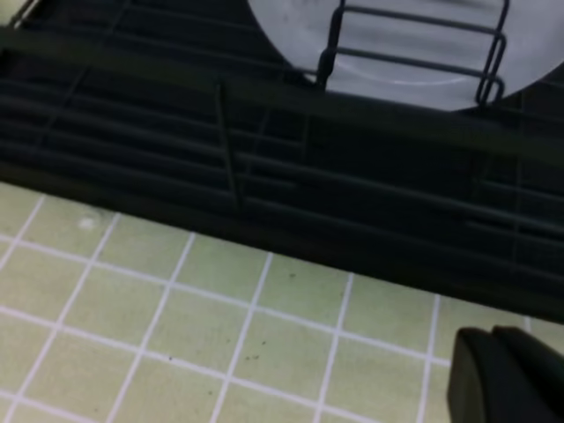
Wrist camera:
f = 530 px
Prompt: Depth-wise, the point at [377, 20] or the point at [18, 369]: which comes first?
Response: The point at [18, 369].

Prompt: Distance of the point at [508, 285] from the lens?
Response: ~0.300 m.

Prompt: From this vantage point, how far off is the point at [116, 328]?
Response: ~0.298 m.

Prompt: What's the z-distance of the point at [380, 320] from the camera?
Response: ~0.304 m.

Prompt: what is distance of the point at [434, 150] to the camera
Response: ~0.348 m.

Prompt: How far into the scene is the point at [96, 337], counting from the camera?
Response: ~0.295 m.

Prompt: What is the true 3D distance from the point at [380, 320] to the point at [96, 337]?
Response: ~0.158 m.

